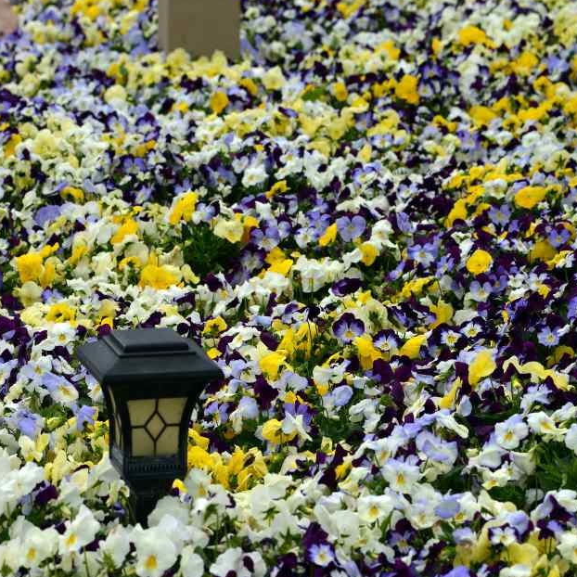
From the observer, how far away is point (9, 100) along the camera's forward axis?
757cm

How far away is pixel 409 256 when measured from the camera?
5.52 metres

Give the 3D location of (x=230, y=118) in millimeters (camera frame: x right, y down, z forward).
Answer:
(-258, -756, 7050)

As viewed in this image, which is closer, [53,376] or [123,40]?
[53,376]

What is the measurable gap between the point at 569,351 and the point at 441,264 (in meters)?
0.79

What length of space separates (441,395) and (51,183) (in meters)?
2.44

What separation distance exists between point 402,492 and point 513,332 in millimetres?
1237

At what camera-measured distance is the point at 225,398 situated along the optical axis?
4.42 metres

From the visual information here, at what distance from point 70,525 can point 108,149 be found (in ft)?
11.4

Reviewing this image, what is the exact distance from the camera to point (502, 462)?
397cm

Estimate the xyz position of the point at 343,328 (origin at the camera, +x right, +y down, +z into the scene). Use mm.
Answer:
(168, 123, 4829)

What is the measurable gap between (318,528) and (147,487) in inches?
17.2

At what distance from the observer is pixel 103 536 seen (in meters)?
3.63

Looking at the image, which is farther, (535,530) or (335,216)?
(335,216)

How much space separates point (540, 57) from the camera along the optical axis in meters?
8.39

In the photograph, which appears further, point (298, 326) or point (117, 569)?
point (298, 326)

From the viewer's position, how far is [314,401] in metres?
4.53

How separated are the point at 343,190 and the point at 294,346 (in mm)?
1423

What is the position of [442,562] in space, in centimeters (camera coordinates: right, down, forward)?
(35, 62, 357)

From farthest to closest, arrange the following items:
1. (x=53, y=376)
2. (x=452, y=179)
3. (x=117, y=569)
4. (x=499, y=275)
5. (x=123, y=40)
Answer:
(x=123, y=40) > (x=452, y=179) > (x=499, y=275) > (x=53, y=376) > (x=117, y=569)

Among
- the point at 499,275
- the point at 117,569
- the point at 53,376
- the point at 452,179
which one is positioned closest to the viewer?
the point at 117,569

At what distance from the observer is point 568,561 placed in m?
3.53

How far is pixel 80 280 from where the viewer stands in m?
5.35
